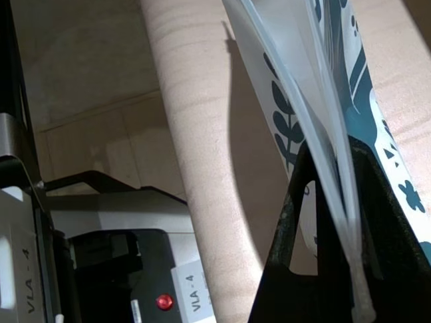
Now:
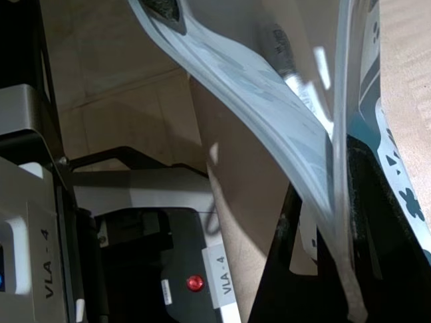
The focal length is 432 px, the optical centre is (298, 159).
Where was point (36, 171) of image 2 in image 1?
[17, 195]
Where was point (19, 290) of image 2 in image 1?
[4, 304]
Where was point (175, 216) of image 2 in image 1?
[144, 238]
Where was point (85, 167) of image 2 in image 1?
[52, 192]
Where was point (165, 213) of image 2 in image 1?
[134, 235]
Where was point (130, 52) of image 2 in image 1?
[95, 77]
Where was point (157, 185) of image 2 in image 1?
[126, 207]
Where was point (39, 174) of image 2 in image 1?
[20, 197]
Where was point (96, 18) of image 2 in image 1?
[61, 45]
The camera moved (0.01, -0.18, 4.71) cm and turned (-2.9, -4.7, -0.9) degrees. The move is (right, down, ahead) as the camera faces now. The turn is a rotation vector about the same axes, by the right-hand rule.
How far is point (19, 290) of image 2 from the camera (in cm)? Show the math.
Match in image 1: (4, 304)
Lens distortion: too large to triangulate
Estimated depth ≈ 32.5 cm
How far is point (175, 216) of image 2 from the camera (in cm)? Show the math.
Match in image 1: (144, 238)
Lens distortion: small
Corrected for the turn = (144, 238) rotated by (2.9, 4.7, 0.9) degrees = (183, 212)
Shift in x = 183 - 175 = 8 px, too small to triangulate
Estimated depth ≈ 76.1 cm
